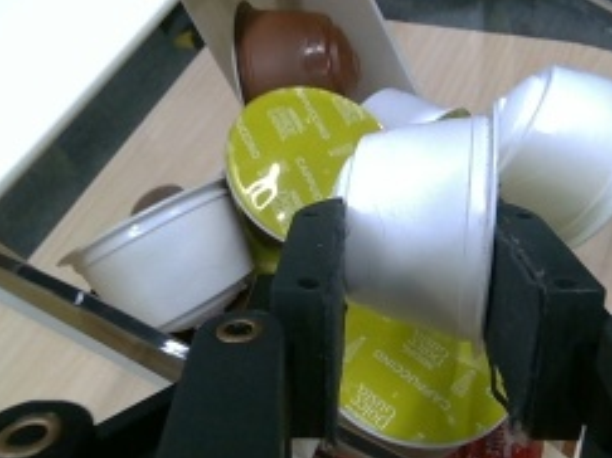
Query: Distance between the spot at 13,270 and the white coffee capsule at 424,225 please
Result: 75 millimetres
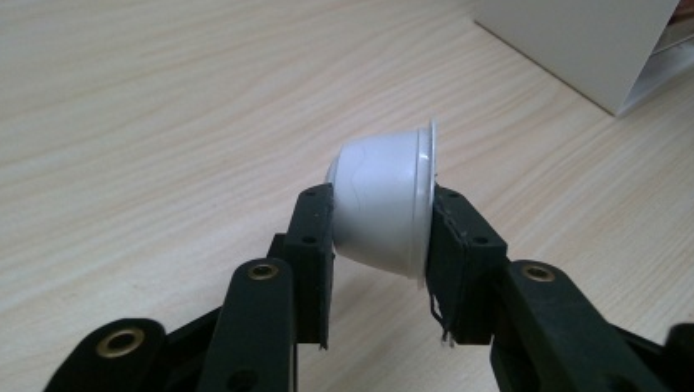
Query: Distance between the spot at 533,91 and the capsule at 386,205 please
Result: 201 millimetres
